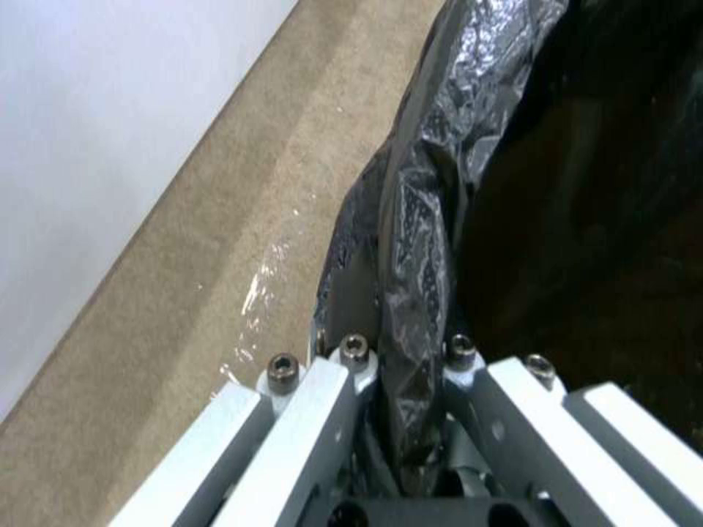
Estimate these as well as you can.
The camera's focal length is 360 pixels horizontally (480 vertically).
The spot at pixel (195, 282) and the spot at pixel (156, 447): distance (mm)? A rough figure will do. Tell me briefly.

Roughly 186 mm.

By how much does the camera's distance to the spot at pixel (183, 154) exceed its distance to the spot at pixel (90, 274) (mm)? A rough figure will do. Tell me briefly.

131 mm behind.

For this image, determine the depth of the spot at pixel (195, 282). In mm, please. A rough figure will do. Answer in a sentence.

It's 559 mm away.

